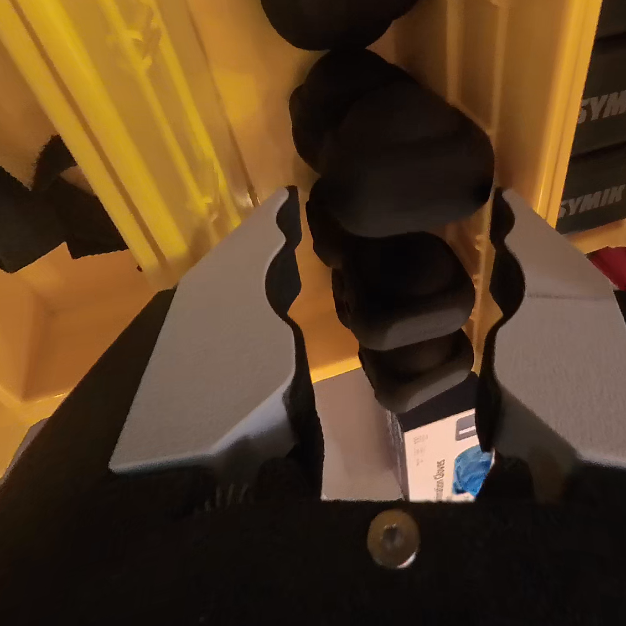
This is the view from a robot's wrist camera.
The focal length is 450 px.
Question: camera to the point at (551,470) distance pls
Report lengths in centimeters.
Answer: 6.6 cm

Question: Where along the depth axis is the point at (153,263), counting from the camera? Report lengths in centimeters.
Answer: 11.5 cm

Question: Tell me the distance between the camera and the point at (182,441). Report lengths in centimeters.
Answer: 7.4 cm

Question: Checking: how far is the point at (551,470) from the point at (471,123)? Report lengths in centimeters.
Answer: 9.8 cm

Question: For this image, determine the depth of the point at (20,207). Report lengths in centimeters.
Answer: 17.2 cm

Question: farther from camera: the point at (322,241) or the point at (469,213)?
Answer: the point at (322,241)

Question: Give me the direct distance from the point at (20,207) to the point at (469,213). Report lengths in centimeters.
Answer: 15.4 cm

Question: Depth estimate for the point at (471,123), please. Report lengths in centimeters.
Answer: 12.1 cm

